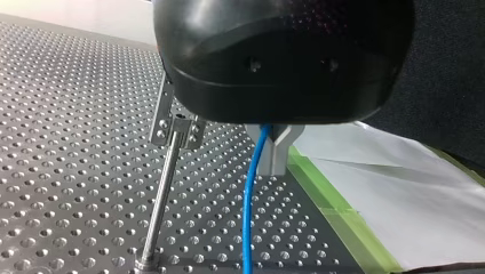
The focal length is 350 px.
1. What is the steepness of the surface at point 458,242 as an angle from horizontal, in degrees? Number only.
2
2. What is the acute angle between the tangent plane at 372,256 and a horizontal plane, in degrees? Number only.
0
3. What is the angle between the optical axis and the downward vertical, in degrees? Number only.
66
